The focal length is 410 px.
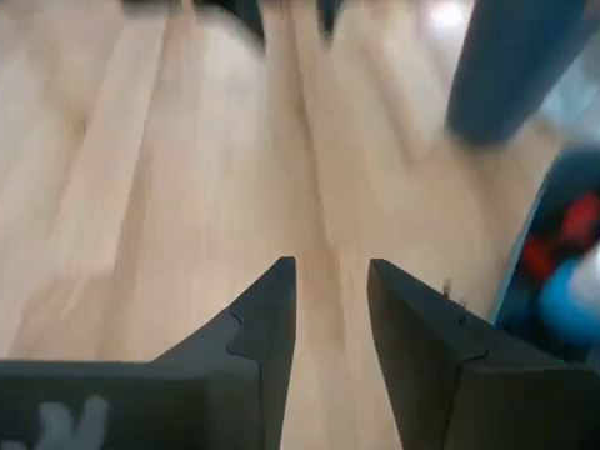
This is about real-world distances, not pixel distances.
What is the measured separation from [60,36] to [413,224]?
401 millimetres

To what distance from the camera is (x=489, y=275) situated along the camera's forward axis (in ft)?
0.871

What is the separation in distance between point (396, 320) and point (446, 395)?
22mm

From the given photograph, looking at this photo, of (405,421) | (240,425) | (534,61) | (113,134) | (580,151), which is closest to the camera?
(240,425)

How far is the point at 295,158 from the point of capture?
12.72 inches

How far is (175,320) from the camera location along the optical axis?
23.7 centimetres

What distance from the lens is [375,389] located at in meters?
0.219

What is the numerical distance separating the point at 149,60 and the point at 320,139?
0.646 feet

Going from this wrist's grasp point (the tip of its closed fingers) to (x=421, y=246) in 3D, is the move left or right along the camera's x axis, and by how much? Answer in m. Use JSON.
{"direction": "right", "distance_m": 0.073}

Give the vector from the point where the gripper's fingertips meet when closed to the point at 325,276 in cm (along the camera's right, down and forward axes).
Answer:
(0.6, 1.4, 15.0)

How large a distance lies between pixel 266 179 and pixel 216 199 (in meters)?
0.041

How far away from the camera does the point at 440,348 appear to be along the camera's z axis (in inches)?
2.53

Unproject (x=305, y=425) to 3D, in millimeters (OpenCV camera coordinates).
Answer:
(3, 103, 206)

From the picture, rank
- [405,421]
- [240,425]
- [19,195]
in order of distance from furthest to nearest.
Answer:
[19,195] → [405,421] → [240,425]

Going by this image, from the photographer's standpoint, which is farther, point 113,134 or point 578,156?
point 113,134

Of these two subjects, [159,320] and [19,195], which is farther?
[19,195]

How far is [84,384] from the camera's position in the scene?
3.5 centimetres

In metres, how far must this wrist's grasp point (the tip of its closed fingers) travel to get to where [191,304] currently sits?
0.157

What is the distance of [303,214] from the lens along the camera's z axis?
11.38 inches

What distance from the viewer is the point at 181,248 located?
10.54 inches

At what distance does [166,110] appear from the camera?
35.2 cm

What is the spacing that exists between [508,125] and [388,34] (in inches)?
7.83

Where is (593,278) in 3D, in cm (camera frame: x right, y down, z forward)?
(12.0, 2.2, 16.5)

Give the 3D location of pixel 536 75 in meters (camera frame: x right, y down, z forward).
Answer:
(0.160, -0.101, 0.272)

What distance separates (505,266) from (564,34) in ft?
0.487

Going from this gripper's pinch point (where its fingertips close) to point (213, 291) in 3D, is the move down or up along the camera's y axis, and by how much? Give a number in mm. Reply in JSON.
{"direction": "down", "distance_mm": 22}

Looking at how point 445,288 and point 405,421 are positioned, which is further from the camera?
point 445,288
